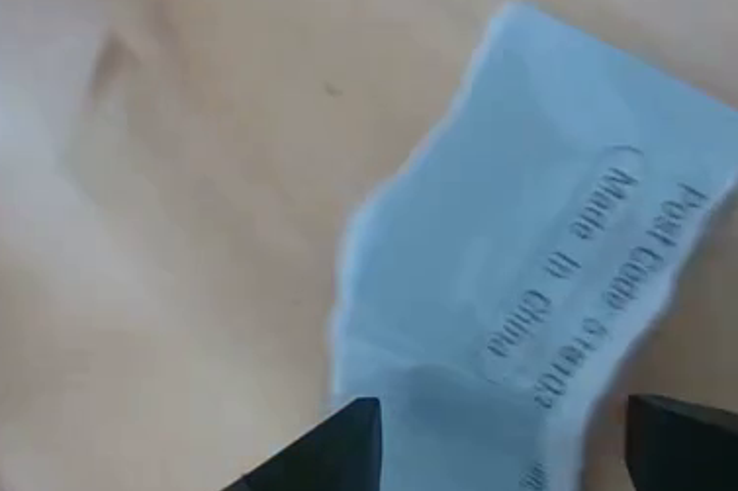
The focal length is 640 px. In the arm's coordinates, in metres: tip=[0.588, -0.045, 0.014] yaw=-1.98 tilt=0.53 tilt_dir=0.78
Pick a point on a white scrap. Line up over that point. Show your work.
White scrap: pixel (543, 292)
Spot straight below the gripper: (511, 413)
Gap right in the picture: about 0.005 m
Gap up in the picture: about 0.022 m
Picture right, in the arm's axes = (cos(yaw), sin(yaw)) = (cos(-1.98), sin(-1.98)) = (-0.398, -0.917)
Picture up, in the arm's axes = (-sin(yaw), cos(yaw)) = (0.917, -0.398)
Move = gap right * picture right + gap up * picture up = 0.005 * (-0.398, -0.917) + 0.022 * (0.917, -0.398) = (0.018, -0.013) m
Target = tip + move = (0.588, -0.045) + (0.018, -0.013) = (0.606, -0.058) m
Distance to move = sqrt(0.018^2 + (-0.013)^2) = 0.022 m
Already lined up (within 0.02 m)? 0.022 >= 0.02, so no
